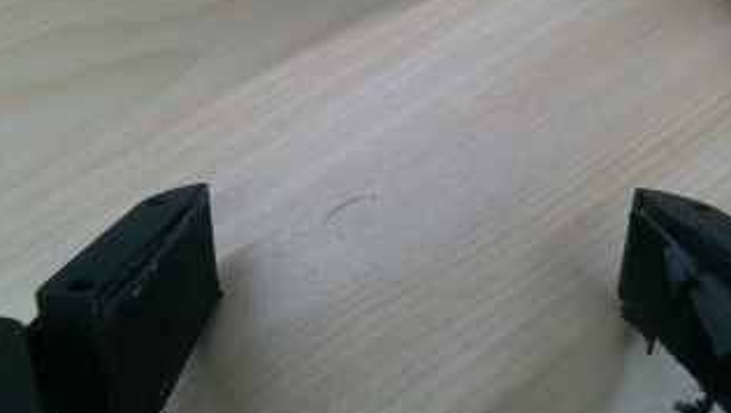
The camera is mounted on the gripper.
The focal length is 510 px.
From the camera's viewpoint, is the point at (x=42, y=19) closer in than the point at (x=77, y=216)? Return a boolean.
false

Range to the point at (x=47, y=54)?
about 5.1 inches

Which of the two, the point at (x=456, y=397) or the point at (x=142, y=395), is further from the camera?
the point at (x=456, y=397)

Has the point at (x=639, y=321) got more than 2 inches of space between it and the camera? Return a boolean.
true

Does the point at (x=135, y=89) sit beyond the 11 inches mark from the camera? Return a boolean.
false

